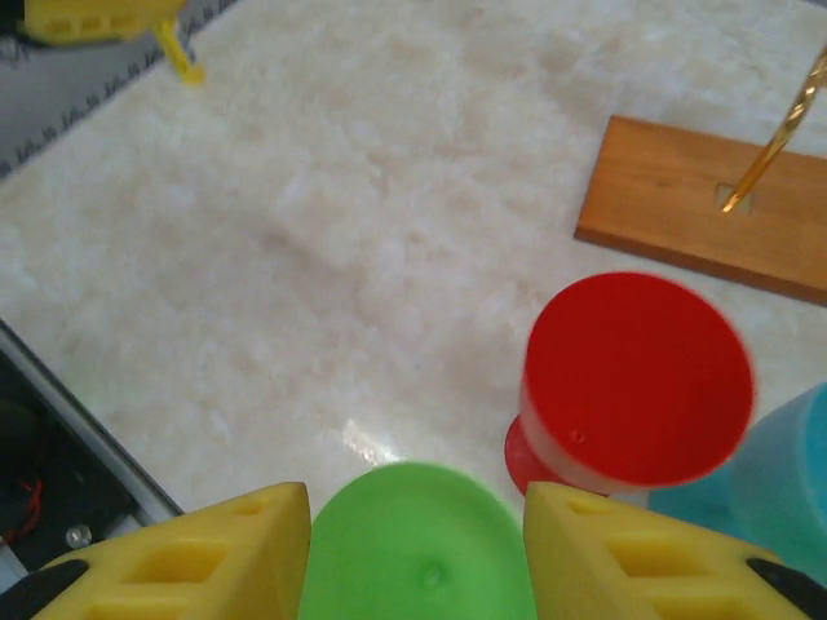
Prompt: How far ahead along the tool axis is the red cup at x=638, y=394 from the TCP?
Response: 113 mm

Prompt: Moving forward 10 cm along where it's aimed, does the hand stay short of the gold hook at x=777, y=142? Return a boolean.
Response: True

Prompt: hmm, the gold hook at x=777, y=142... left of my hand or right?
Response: Right

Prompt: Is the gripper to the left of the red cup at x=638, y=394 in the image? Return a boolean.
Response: True

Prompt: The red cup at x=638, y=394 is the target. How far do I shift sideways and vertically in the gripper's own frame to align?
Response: 97 mm to the right / 53 mm down

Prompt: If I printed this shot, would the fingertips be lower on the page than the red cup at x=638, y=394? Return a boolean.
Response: True

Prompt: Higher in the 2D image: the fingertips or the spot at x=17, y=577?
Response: The fingertips

